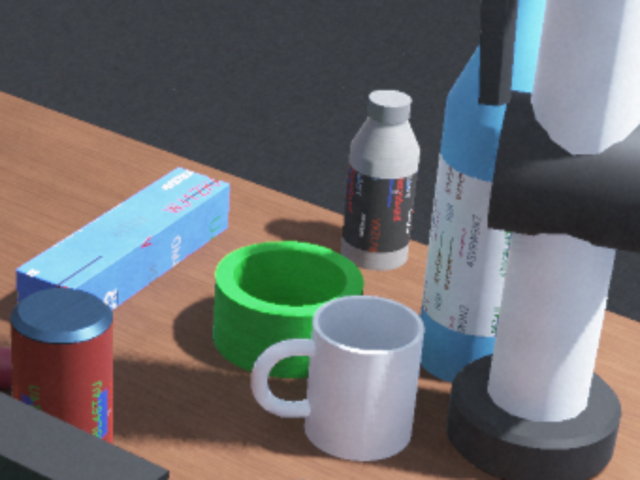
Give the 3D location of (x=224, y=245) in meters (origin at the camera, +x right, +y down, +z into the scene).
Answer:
(-0.071, 0.004, 1.182)

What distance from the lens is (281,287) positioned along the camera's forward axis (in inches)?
43.21

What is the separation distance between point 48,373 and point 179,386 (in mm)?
203

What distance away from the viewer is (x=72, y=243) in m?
1.089

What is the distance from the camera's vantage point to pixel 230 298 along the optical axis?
40.23 inches

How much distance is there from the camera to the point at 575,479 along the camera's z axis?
0.943 meters

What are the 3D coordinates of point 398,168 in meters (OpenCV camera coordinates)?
(0.056, -0.051, 1.128)

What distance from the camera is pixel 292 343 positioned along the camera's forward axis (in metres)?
0.940

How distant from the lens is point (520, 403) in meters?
0.943

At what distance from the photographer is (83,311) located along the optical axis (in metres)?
0.829

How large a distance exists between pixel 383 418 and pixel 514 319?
10.0cm

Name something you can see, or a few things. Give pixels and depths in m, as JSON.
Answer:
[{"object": "bottle", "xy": [381, 185], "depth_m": 1.132}, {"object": "box", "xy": [132, 240], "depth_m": 1.100}]

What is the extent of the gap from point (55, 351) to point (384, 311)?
243 mm

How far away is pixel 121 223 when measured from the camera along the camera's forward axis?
3.676ft
